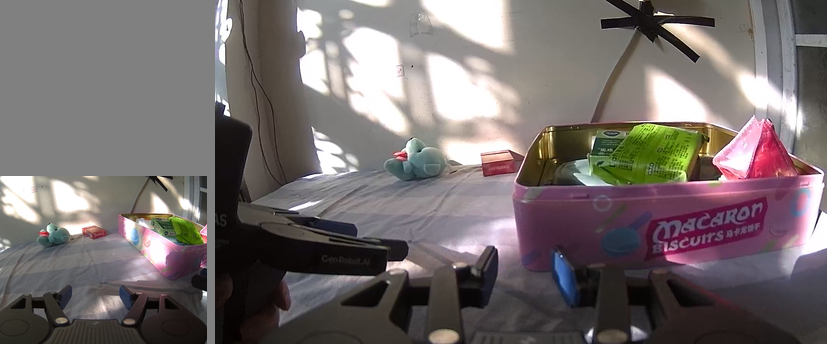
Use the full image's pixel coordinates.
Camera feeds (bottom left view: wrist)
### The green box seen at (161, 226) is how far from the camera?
about 28.1 centimeters

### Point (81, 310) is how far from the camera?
about 15.6 centimeters

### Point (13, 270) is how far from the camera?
about 24.3 centimeters

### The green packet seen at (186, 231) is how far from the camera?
about 22.2 centimeters

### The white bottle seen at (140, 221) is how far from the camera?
about 40.6 centimeters

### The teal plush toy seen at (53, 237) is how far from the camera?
about 32.8 centimeters

